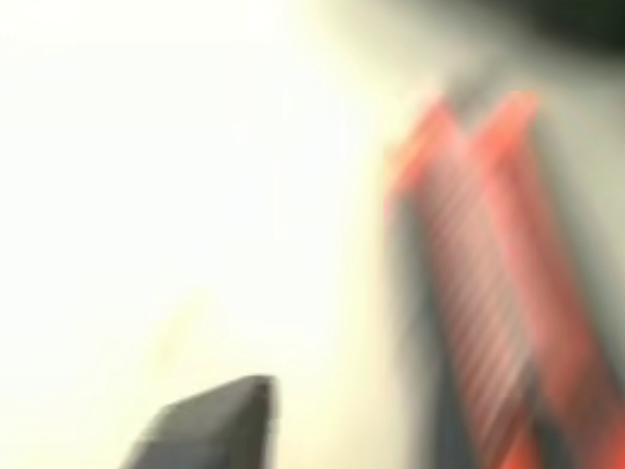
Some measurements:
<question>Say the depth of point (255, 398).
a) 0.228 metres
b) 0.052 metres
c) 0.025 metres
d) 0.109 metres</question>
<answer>d) 0.109 metres</answer>
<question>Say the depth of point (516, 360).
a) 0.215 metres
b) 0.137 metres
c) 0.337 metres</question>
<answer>b) 0.137 metres</answer>
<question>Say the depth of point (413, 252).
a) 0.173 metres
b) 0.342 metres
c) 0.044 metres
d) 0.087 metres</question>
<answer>a) 0.173 metres</answer>
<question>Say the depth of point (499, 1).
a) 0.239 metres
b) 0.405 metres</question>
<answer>a) 0.239 metres</answer>
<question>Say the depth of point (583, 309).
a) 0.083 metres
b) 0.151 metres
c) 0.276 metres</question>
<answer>b) 0.151 metres</answer>
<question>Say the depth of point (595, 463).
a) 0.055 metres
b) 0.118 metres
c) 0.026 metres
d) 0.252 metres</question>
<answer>b) 0.118 metres</answer>
